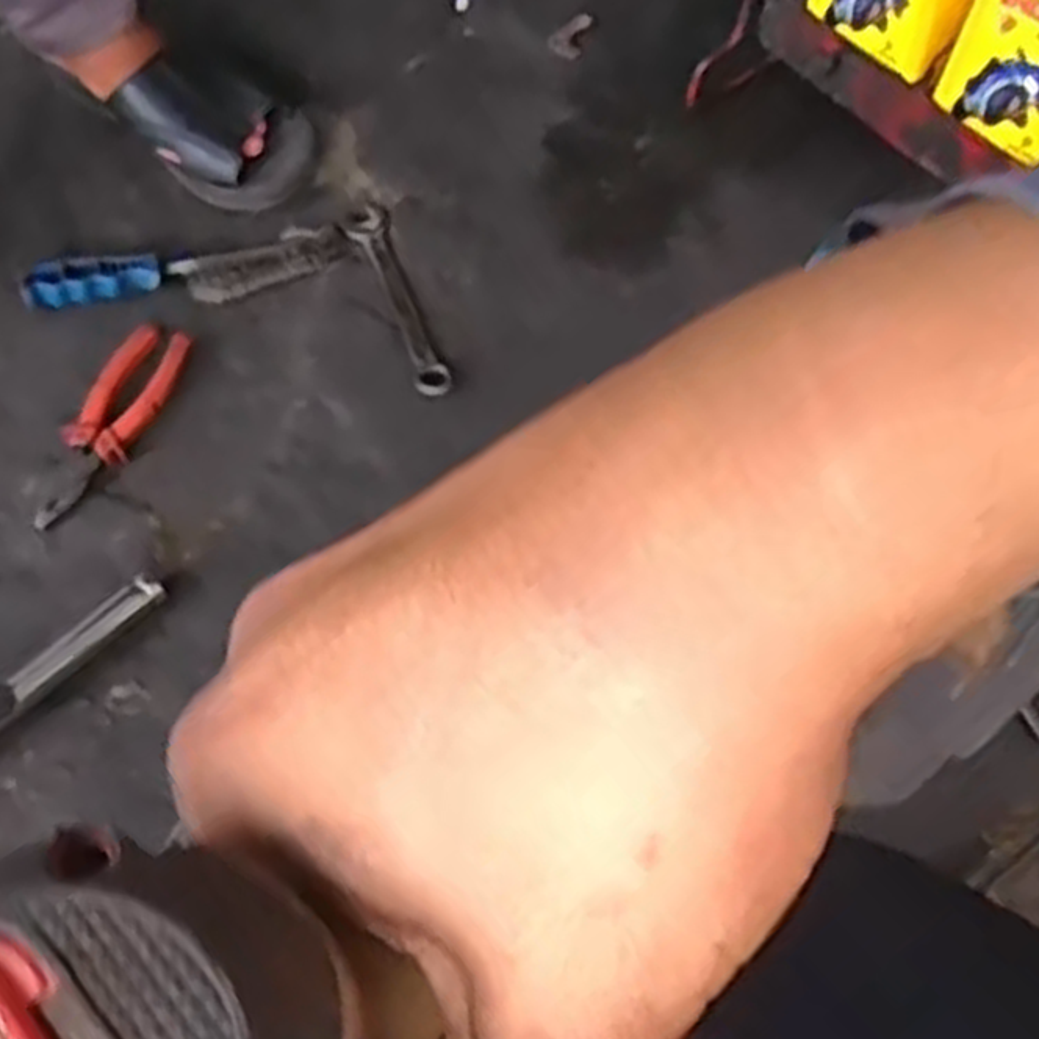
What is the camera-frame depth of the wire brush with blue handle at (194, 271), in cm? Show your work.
Edges: (22, 294), (350, 254)
Actual size across the line of sight ≈ 25.2 cm
Size in pixels = √((350 - 22)² + (294 - 254)²) = 330 px
Focal length ≈ 1210 px
Distance from the camera = focal length × actual size / size in pixels = 1210 × 25.2 / 330 = 92.4 cm
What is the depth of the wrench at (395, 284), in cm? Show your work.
Edges: (360, 206), (448, 393)
Actual size across the line of sight ≈ 15.4 cm
Size in pixels = √((448 - 360)² + (393 - 206)²) = 207 px
Distance from the camera = focal length × actual size / size in pixels = 1210 × 15.4 / 207 = 90.0 cm
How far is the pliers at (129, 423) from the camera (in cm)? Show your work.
Edges: (174, 331), (47, 529)
Actual size across the line of sight ≈ 17.0 cm
Size in pixels = √((174 - 47)² + (529 - 331)²) = 235 px
Distance from the camera = focal length × actual size / size in pixels = 1210 × 17.0 / 235 = 87.5 cm
